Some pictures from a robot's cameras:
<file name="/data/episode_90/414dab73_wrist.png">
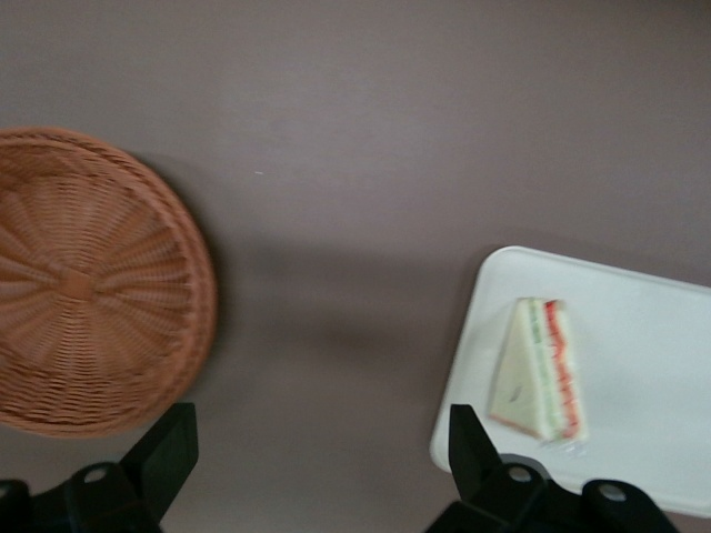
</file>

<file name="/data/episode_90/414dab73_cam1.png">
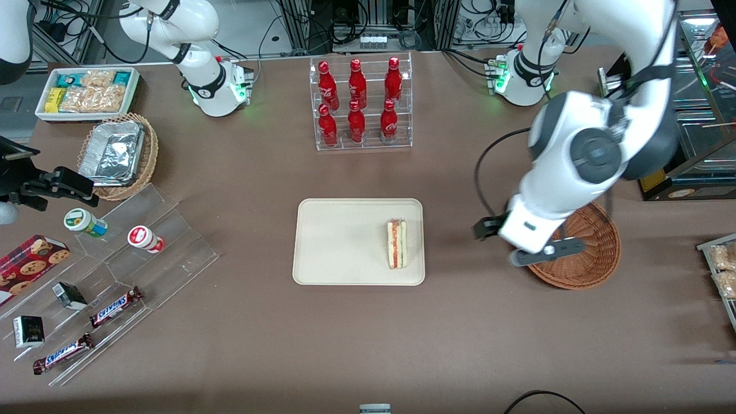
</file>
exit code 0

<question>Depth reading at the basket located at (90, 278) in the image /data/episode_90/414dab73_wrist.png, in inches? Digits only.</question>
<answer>17.0</answer>
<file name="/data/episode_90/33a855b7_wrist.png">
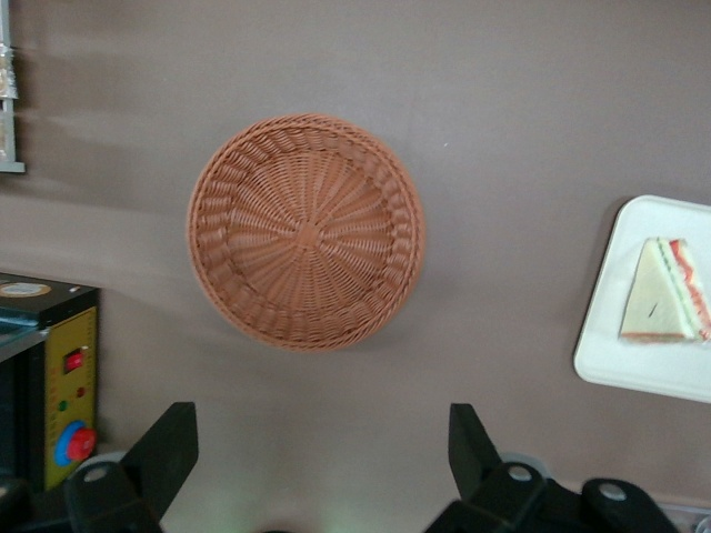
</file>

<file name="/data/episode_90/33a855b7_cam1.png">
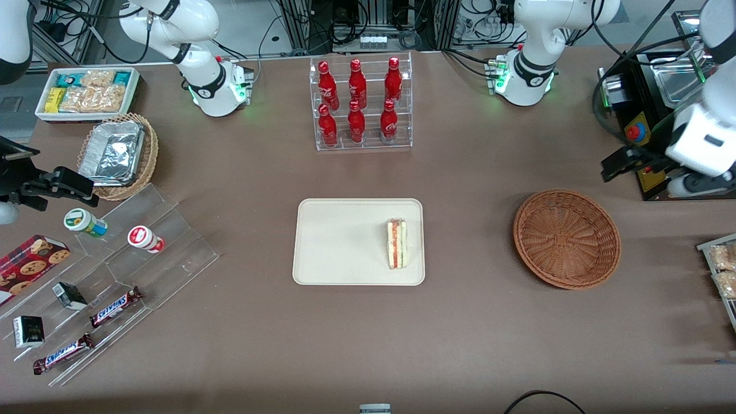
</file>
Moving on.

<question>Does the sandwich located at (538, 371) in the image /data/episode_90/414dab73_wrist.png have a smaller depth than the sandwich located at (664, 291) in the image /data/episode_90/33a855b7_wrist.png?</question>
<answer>yes</answer>
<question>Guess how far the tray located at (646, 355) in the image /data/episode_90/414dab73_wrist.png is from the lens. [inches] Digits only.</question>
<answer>18.7</answer>
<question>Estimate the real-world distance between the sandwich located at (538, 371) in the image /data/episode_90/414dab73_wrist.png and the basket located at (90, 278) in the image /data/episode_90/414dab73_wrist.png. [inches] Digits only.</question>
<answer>17.7</answer>
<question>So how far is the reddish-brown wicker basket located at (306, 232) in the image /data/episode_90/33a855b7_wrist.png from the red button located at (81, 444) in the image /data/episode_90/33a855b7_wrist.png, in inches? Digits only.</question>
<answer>16.6</answer>
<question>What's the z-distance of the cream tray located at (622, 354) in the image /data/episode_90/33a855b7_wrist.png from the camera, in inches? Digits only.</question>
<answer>23.8</answer>
